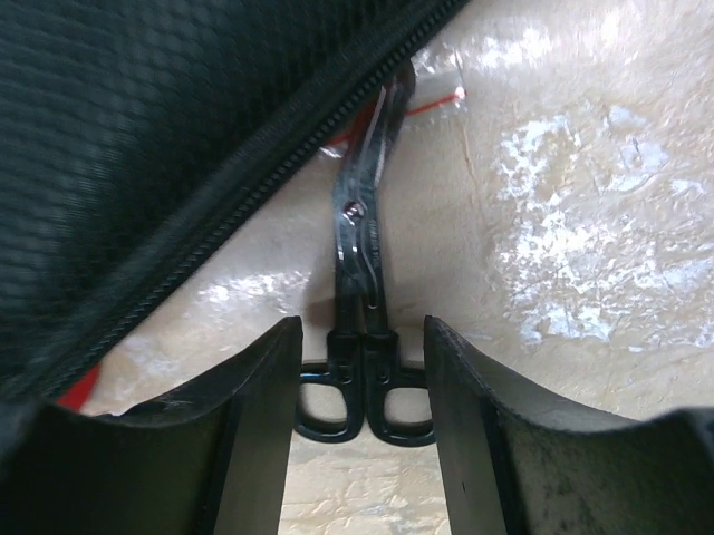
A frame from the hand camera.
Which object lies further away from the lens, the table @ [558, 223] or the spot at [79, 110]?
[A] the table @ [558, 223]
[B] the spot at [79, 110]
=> [A]
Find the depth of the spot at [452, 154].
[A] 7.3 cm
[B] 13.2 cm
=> [B]
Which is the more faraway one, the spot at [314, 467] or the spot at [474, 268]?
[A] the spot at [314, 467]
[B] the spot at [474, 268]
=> [A]
